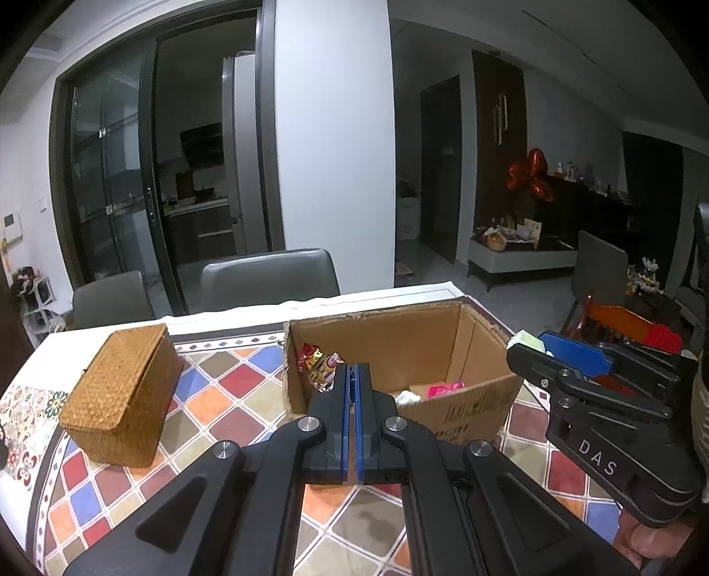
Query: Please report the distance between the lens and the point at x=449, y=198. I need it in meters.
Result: Roughly 2.685 meters.
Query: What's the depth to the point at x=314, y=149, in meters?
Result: Roughly 1.133 meters.
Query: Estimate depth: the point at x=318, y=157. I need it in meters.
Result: Roughly 1.156 meters.
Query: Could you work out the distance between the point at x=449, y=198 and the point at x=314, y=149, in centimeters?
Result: Roughly 202.7 centimeters.
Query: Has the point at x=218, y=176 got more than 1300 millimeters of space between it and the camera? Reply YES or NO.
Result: YES.
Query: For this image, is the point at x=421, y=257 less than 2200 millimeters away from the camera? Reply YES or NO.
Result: NO.
